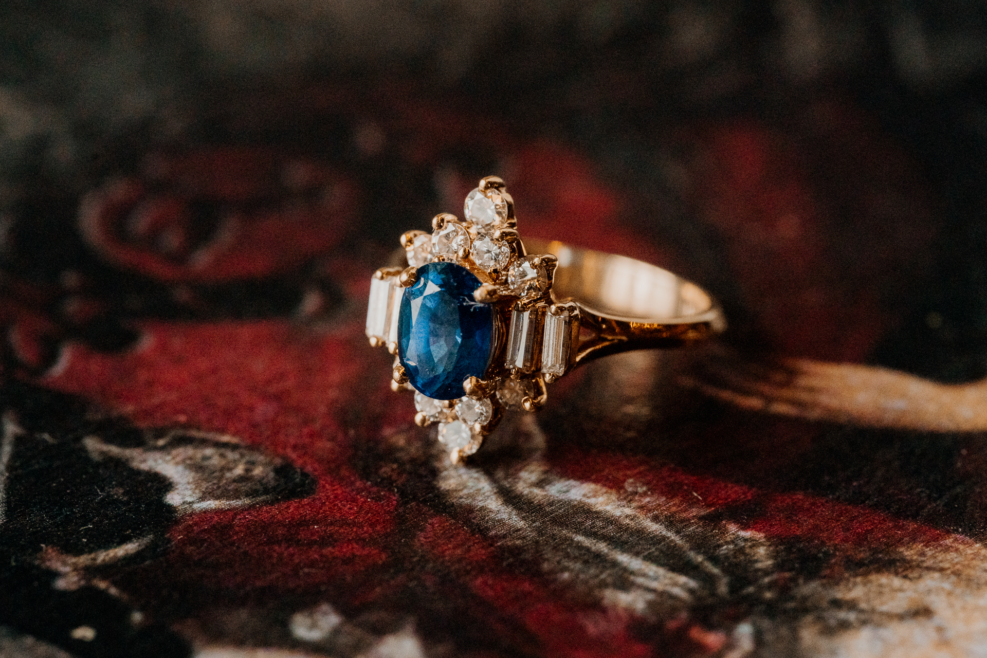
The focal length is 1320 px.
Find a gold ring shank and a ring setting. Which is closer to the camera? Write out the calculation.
Gold ring shank: at (627, 302), depth ≈ 9.2 cm
Ring setting: at (514, 315), depth ≈ 7.0 cm
Comparison: 7.0 < 9.2
Answer: ring setting
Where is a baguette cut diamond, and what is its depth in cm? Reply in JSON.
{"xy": [380, 307], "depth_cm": 7.3}
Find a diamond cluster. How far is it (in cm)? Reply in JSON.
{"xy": [510, 303], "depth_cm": 7.0}
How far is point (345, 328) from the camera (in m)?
0.085
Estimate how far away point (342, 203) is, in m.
0.097
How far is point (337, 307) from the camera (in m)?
0.088
